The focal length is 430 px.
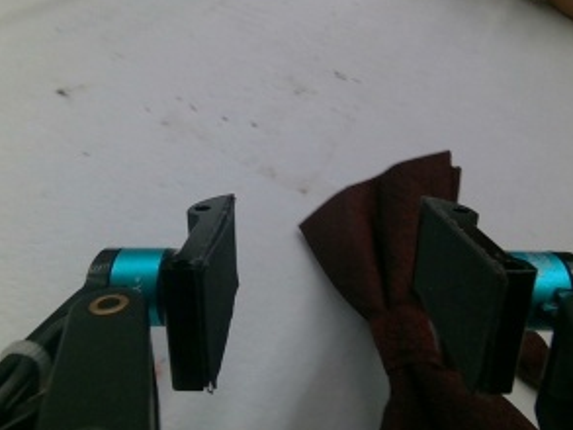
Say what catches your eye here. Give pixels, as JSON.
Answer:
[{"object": "bow tie", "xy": [403, 276]}]

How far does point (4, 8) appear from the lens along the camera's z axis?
0.756 ft

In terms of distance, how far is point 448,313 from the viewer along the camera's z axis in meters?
0.085

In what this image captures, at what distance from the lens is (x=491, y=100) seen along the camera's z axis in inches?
10.41

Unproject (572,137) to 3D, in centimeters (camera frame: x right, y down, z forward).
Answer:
(17.2, -4.7, 25.4)

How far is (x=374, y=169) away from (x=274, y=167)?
4.8cm

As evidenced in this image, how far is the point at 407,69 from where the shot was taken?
0.886ft

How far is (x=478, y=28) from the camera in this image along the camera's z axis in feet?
1.106

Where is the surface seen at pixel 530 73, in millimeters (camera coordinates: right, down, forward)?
(175, -102, 301)

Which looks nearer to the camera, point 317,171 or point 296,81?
point 317,171

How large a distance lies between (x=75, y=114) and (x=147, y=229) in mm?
73

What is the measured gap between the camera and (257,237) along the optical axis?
16.1 cm

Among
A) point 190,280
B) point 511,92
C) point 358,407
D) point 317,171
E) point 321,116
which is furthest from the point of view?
point 511,92

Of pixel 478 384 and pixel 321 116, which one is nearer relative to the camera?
pixel 478 384

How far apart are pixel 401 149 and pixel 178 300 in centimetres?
16.7

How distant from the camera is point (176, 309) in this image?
0.242 ft

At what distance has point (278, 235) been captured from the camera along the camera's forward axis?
0.536 ft

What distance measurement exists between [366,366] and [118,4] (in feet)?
0.816
